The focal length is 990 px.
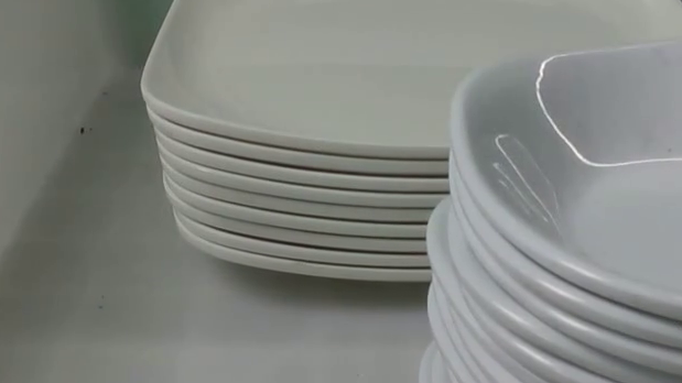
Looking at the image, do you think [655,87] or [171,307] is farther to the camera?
[171,307]

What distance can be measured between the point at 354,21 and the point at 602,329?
1.026 ft

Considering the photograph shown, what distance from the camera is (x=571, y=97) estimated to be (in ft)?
0.882

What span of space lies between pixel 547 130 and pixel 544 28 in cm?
22.6

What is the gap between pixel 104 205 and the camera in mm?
472

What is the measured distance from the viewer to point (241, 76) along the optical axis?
1.392ft

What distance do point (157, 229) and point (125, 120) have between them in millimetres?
116

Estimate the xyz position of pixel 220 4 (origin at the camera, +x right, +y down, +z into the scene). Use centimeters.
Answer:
(-5.7, -8.9, 47.8)

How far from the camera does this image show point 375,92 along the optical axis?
415 millimetres

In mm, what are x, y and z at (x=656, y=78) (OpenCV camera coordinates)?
(86, -31, 274)

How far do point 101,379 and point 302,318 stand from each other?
0.262 feet

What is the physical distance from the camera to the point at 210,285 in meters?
0.412

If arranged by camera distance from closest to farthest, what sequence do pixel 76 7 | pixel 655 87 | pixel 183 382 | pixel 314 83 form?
1. pixel 655 87
2. pixel 183 382
3. pixel 314 83
4. pixel 76 7

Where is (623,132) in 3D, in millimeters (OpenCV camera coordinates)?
(76, -16, 268)

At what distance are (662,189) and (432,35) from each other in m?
0.227

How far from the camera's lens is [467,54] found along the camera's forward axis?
450 mm

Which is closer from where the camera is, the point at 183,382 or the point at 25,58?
the point at 183,382

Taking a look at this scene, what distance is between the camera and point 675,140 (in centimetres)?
26.7

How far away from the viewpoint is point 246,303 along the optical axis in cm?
40.0

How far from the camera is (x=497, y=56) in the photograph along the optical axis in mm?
448

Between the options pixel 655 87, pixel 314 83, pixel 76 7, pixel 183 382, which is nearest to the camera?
pixel 655 87

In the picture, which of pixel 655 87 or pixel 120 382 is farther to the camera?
pixel 120 382

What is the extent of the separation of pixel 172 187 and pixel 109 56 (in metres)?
0.246
